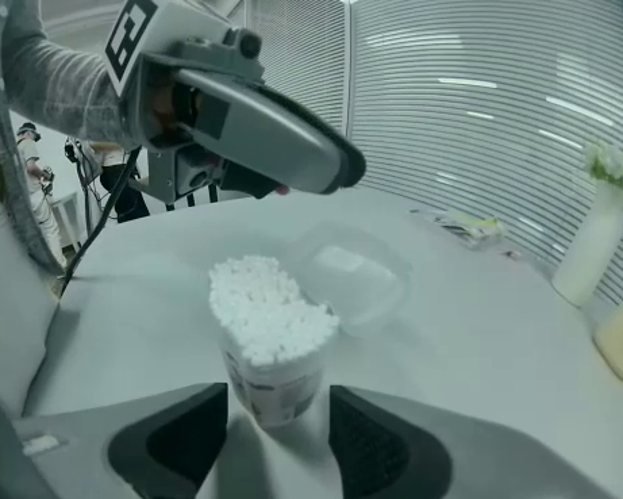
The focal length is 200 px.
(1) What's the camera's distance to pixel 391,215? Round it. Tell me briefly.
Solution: The camera is 0.53 m from pixel 391,215.
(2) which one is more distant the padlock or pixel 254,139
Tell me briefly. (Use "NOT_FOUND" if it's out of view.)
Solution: NOT_FOUND
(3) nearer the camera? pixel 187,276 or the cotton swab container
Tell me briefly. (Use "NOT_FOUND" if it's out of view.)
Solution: The cotton swab container is closer.
